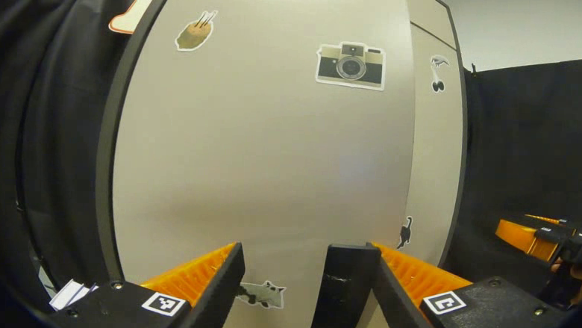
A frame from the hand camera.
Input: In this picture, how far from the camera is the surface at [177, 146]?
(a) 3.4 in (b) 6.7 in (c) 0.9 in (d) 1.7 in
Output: (b) 6.7 in
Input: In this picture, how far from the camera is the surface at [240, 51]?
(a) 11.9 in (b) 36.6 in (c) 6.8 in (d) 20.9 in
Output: (c) 6.8 in
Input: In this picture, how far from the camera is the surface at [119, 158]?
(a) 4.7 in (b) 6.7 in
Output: (b) 6.7 in
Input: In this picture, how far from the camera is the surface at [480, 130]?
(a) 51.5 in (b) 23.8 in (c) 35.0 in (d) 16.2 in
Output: (c) 35.0 in
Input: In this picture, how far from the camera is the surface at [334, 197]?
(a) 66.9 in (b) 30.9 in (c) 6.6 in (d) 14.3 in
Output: (c) 6.6 in
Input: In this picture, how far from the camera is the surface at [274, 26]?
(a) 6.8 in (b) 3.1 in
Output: (a) 6.8 in
